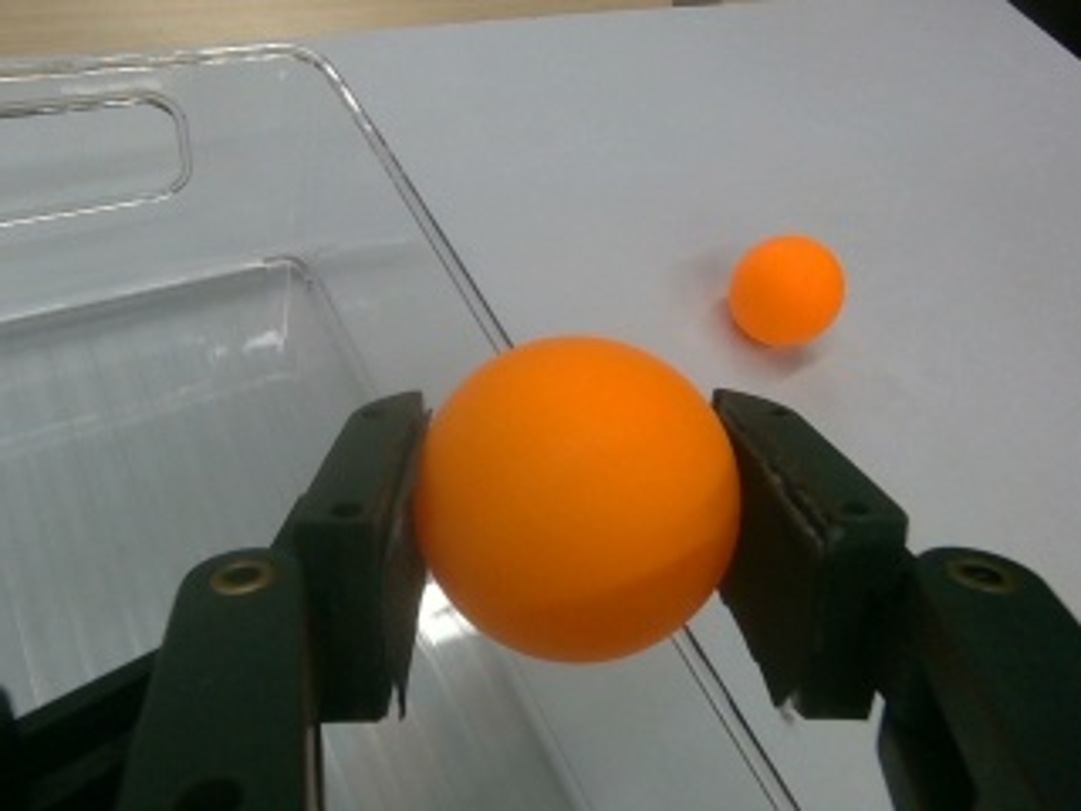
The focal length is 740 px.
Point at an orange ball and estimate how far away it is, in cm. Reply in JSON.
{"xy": [579, 484], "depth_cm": 6.8}
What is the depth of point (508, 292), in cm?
26.4
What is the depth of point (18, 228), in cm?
22.8
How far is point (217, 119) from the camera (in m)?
0.192
